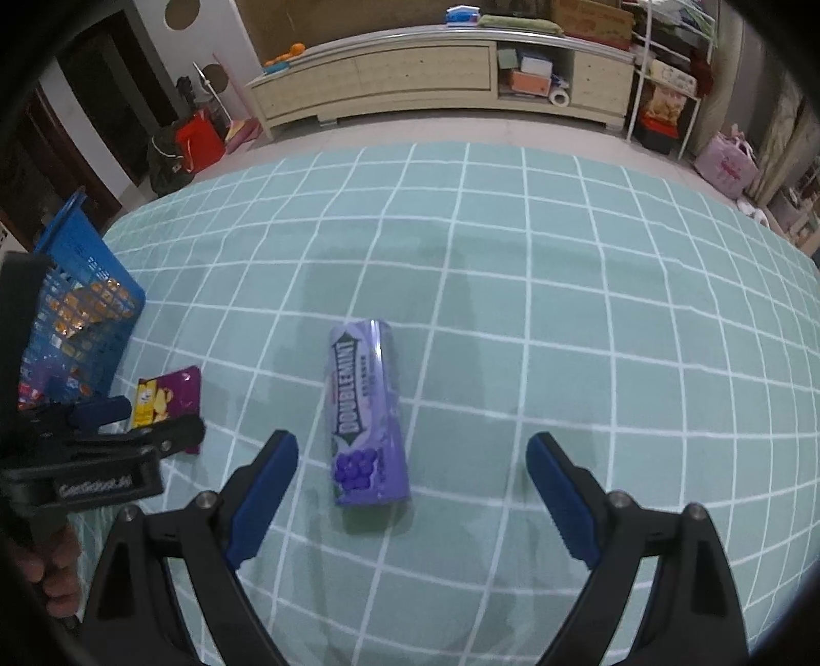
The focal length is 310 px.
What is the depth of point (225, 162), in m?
1.281
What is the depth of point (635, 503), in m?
0.063
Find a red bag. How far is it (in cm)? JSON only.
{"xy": [198, 139], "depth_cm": 115.7}
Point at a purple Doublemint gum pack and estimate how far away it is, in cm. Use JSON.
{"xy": [367, 410], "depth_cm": 12.6}
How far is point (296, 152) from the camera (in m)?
1.124
